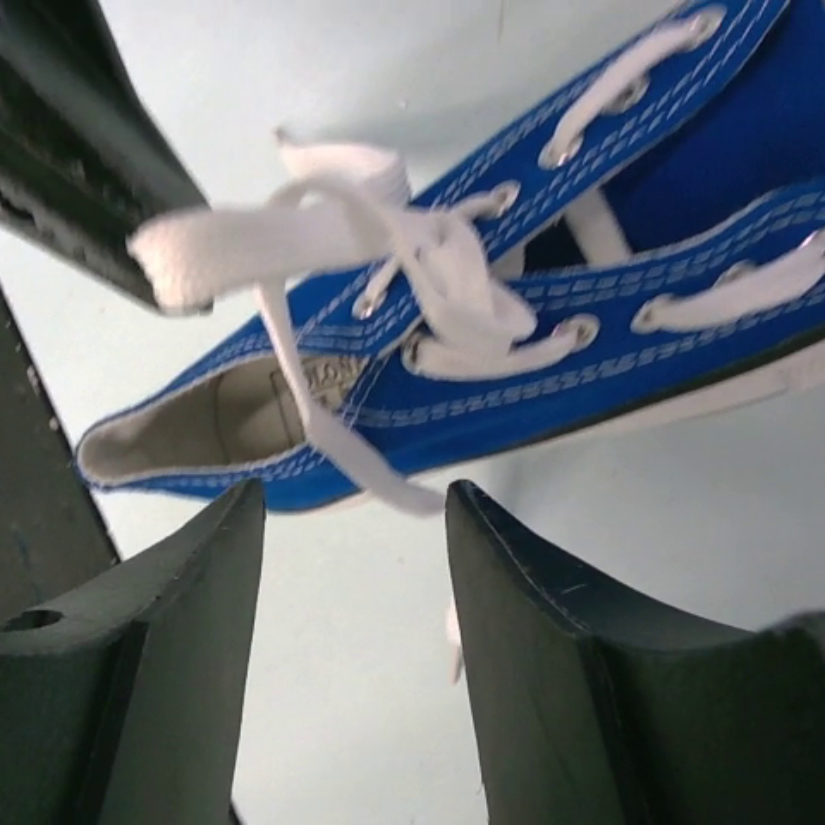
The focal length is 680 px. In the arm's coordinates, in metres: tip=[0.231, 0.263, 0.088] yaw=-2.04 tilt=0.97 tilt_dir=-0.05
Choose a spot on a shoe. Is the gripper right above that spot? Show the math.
Shoe: at (681, 150)
Where the gripper would land: (380, 485)
Offset right in the picture: about 0.063 m
Offset up in the picture: about 0.070 m
Picture right, in the arm's axes = (cos(yaw), sin(yaw)) = (cos(-2.04), sin(-2.04)) = (-0.452, -0.892)
Picture up, in the arm's axes = (-sin(yaw), cos(yaw)) = (0.892, -0.452)
Move = offset right * picture right + offset up * picture up = 0.063 * (-0.452, -0.892) + 0.070 * (0.892, -0.452) = (0.034, -0.088) m
Goal = tip + move = (0.231, 0.263) + (0.034, -0.088) = (0.265, 0.175) m
Length of the move = sqrt(0.034^2 + (-0.088)^2) = 0.094 m
Lined up (within 0.02 m)? 0.094 >= 0.02, so no
